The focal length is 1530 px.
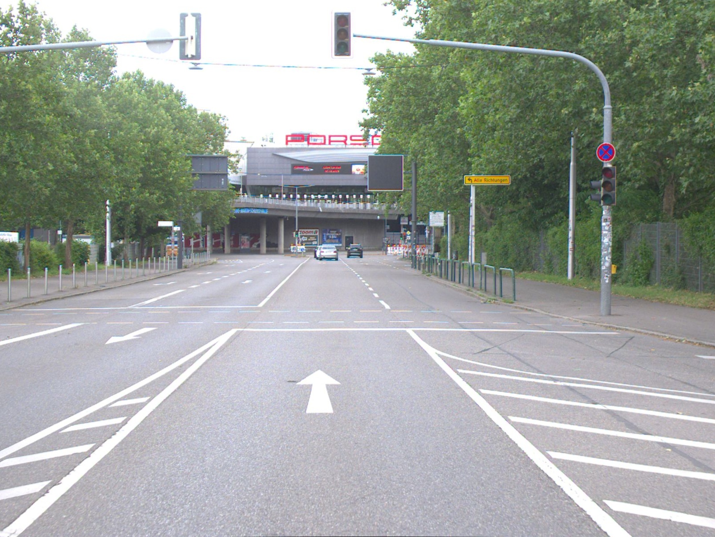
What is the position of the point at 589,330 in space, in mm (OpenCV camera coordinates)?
(4356, 1168, 28808)

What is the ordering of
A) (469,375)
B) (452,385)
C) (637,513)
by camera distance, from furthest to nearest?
(469,375) > (452,385) > (637,513)

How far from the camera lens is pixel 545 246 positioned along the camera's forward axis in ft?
242

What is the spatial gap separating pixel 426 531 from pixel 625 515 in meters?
1.28

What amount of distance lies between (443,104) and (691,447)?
198 feet

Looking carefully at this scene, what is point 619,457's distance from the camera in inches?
449

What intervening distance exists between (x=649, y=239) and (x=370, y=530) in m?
42.2

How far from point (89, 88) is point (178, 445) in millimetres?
57009

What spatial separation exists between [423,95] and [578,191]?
11.5 meters

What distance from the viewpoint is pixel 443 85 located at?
237 ft

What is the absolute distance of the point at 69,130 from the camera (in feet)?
177

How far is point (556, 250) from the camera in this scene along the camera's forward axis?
221ft

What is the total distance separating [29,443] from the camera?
1203 centimetres

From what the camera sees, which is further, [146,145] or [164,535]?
[146,145]

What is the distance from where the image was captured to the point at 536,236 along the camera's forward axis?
7517 cm

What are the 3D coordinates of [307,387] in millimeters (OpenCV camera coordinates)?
(-552, 1309, 16968)

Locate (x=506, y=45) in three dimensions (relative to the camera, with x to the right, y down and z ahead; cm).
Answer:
(395, -584, 4044)

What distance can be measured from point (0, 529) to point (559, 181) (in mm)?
57332

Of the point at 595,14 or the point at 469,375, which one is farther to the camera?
the point at 595,14

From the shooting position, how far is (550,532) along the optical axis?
8.34m

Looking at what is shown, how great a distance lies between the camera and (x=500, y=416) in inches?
552

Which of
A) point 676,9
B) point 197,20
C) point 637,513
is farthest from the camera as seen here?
point 676,9

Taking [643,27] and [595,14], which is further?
[595,14]
